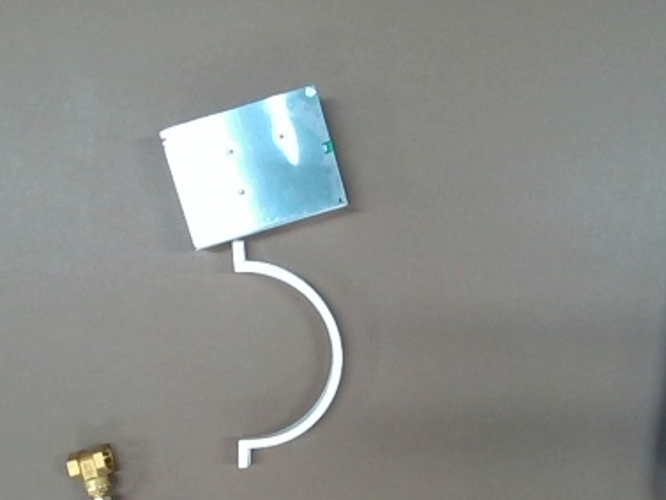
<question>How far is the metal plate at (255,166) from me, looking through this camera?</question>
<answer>55.1 centimeters.</answer>
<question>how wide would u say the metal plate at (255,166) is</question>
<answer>Maybe 12.9 centimeters.</answer>
